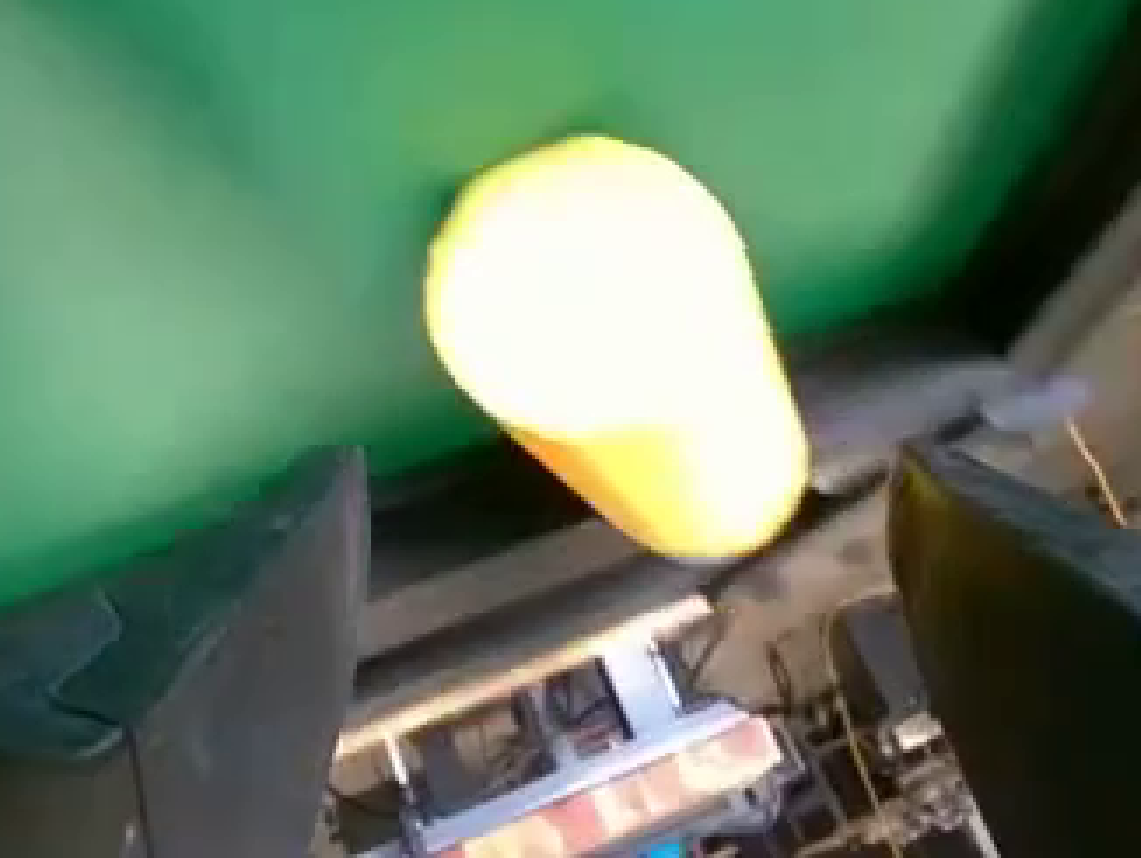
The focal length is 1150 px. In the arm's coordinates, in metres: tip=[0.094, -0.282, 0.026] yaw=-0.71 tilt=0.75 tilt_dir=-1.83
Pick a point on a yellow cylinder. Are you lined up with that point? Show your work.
Yellow cylinder: at (593, 292)
Spot straight below the gripper: (603, 401)
Gap right in the image: about 0.002 m
Gap up in the image: about 0.007 m
Image right, in the arm's axes = (cos(yaw), sin(yaw)) = (cos(-0.71), sin(-0.71)) = (0.758, -0.652)
Image up, in the arm's axes = (-sin(yaw), cos(yaw)) = (0.652, 0.758)
Move = gap right * image right + gap up * image up = 0.002 * (0.758, -0.652) + 0.007 * (0.652, 0.758) = (0.006, 0.004) m
Goal = tip + move = (0.094, -0.282) + (0.006, 0.004) = (0.100, -0.278) m
Length of the move = sqrt(0.006^2 + 0.004^2) = 0.007 m
Lined up (within 0.02 m)? 0.007 < 0.02, so yes
